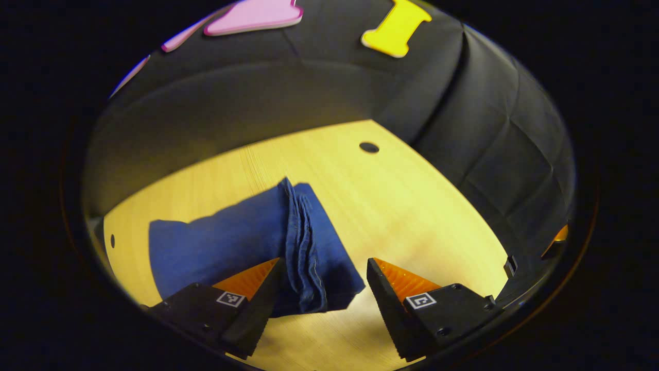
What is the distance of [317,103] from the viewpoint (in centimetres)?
34.3

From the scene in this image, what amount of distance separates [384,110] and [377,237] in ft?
1.519

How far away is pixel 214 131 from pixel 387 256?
423mm

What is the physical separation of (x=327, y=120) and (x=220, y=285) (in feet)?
1.504

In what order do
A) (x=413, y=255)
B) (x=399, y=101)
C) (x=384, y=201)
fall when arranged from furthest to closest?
(x=399, y=101) → (x=384, y=201) → (x=413, y=255)

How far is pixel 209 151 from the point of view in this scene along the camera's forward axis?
0.295m

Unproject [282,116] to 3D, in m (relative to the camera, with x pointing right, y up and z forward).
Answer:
(-0.105, 0.185, 0.326)

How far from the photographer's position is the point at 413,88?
417 mm

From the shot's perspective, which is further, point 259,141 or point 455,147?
point 455,147

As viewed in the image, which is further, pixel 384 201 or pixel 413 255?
pixel 384 201

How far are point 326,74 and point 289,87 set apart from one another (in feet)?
0.281

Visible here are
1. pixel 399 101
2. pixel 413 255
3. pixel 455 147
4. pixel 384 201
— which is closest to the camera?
pixel 413 255

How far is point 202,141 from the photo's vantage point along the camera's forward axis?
25.6 cm

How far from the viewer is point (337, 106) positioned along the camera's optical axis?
1.258ft

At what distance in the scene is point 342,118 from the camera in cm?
44.6

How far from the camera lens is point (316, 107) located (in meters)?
0.354

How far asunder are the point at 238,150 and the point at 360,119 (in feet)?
1.235

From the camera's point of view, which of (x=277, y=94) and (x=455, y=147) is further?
(x=455, y=147)

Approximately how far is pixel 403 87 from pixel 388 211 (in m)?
0.455

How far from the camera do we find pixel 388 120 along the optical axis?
541 millimetres

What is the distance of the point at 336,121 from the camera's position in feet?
1.457

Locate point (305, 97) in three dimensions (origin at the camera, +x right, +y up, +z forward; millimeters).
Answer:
(-52, 228, 307)

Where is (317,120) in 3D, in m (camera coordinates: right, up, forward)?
(-0.031, 0.205, 0.402)
